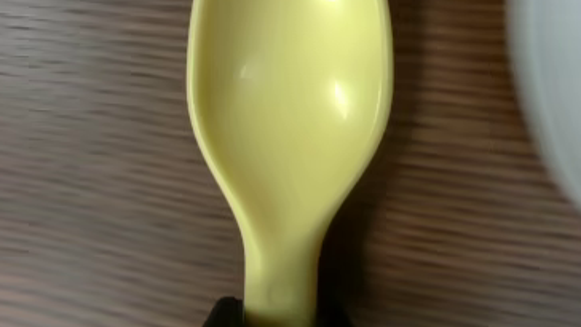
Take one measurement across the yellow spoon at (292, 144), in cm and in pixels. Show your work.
Actual size ≈ 2.9 cm
Endpoints: (200, 144), (377, 144)
Size in pixels = 377 - 200 = 177 px
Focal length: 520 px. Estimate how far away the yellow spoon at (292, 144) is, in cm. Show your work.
Depth = focal length · actual size / size in pixels = 520 · 2.9 / 177 = 8.5 cm
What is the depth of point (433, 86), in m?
0.089
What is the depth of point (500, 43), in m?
0.086
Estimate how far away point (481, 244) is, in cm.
9.1
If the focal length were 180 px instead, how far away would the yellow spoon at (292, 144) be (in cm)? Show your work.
Depth = focal length · actual size / size in pixels = 180 · 2.9 / 177 = 2.9 cm
